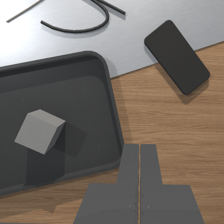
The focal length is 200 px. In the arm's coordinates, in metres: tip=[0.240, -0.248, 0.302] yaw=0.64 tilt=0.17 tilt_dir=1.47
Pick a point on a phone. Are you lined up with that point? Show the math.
Phone: pixel (177, 57)
Spot straight below the gripper: (124, 105)
Gap right in the picture ~ 0.102 m
Gap up in the picture ~ 0.097 m
Picture right, in the arm's axes = (cos(yaw), sin(yaw)) = (cos(0.64), sin(0.64)) = (0.802, 0.597)
Picture up, in the arm's axes = (-sin(yaw), cos(yaw)) = (-0.597, 0.802)
Move = gap right * picture right + gap up * picture up = 0.102 * (0.802, 0.597) + 0.097 * (-0.597, 0.802) = (0.024, 0.139) m
New position = tip + move = (0.240, -0.248) + (0.024, 0.139) = (0.264, -0.109) m
Distance to move = sqrt(0.024**2 + 0.139**2) = 0.141 m
Lined up (within 0.02 m)? 0.141 >= 0.02, so no
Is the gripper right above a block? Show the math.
Block: pixel (39, 130)
Spot straight below the gripper: (124, 105)
Gap right in the picture ~ -0.144 m
Gap up in the picture ~ -0.035 m
Picture right, in the arm's axes = (cos(yaw), sin(yaw)) = (cos(0.64), sin(0.64)) = (0.802, 0.597)
Picture up, in the arm's axes = (-sin(yaw), cos(yaw)) = (-0.597, 0.802)
Move = gap right * picture right + gap up * picture up = -0.144 * (0.802, 0.597) + (-0.035) * (-0.597, 0.802) = (-0.095, -0.114) m
New position = tip + move = (0.240, -0.248) + (-0.095, -0.114) = (0.145, -0.362) m
Distance to move = sqrt((-0.095)**2 + (-0.114)**2) = 0.148 m
Lined up (within 0.02 m)? 0.148 >= 0.02, so no
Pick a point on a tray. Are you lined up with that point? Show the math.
Tray: pixel (50, 92)
Spot straight below the gripper: (124, 105)
Gap right in the picture ~ -0.143 m
Gap up in the picture ~ 0.027 m
Picture right, in the arm's axes = (cos(yaw), sin(yaw)) = (cos(0.64), sin(0.64)) = (0.802, 0.597)
Picture up, in the arm's axes = (-sin(yaw), cos(yaw)) = (-0.597, 0.802)
Move = gap right * picture right + gap up * picture up = -0.143 * (0.802, 0.597) + 0.027 * (-0.597, 0.802) = (-0.131, -0.064) m
New position = tip + move = (0.240, -0.248) + (-0.131, -0.064) = (0.109, -0.312) m
Distance to move = sqrt((-0.131)**2 + (-0.064)**2) = 0.146 m
Lined up (within 0.02 m)? 0.146 >= 0.02, so no
